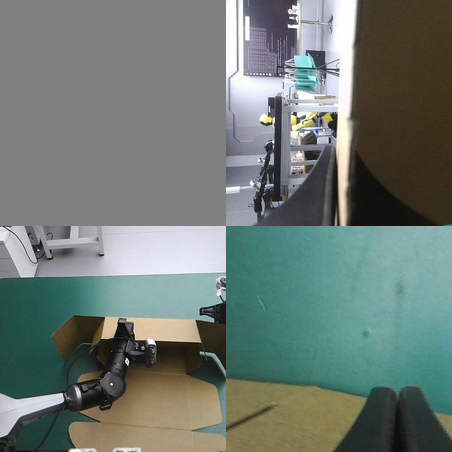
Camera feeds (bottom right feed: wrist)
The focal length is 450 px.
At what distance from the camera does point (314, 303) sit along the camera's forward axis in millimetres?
308

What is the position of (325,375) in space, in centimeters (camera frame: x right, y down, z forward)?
(-0.9, 2.4, 30.7)

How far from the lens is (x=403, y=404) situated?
107 millimetres

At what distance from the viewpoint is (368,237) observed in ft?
0.985

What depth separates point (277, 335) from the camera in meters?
0.313

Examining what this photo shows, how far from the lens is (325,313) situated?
30.6cm

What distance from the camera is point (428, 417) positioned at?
0.101 metres

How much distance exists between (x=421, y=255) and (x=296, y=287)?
0.087 meters

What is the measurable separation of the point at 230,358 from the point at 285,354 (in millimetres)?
38

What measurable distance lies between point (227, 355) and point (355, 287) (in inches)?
3.88

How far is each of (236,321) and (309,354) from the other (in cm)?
5.5

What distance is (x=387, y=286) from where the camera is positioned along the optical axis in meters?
0.299

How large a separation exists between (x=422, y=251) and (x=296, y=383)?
0.398 feet

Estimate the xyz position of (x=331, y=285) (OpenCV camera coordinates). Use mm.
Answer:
(-5, -36, 305)

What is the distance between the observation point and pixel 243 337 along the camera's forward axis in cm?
31.8

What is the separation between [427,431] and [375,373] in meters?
0.205

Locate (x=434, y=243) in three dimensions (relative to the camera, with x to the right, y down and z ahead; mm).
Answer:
(62, -63, 291)

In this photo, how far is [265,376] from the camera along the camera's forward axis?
0.316 m
